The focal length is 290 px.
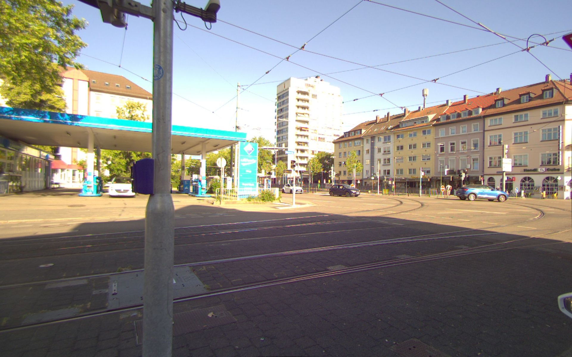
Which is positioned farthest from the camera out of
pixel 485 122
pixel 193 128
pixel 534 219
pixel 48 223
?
pixel 485 122

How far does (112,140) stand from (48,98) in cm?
2681

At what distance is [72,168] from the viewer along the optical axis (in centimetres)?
4820

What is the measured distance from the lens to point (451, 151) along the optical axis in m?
60.0

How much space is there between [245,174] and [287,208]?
5.74m

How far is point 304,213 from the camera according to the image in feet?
40.8

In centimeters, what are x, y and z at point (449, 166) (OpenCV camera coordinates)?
(3323, -281, 6047)

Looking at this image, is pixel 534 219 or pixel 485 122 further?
pixel 485 122

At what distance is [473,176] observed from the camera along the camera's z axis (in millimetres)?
55221

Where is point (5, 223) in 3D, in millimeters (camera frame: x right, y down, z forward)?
(-9241, 1349, 9592)

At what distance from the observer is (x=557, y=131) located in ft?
149

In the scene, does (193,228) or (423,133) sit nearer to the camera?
(193,228)

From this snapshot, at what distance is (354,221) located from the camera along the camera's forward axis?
32.8ft

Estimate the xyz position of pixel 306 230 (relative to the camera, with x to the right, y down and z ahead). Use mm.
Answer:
(494, 1324, 8139)

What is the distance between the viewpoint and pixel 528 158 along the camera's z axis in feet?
160

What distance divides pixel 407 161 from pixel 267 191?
57.5 m

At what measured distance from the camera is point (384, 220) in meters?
10.5

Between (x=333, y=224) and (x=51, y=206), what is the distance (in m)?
14.0

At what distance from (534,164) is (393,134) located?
2936 centimetres

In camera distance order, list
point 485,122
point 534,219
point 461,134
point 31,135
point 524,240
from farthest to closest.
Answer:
point 461,134 > point 485,122 > point 31,135 > point 534,219 > point 524,240

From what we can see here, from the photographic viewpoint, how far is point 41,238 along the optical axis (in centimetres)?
652

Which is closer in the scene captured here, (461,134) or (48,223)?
(48,223)

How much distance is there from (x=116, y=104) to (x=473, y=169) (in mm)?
65991
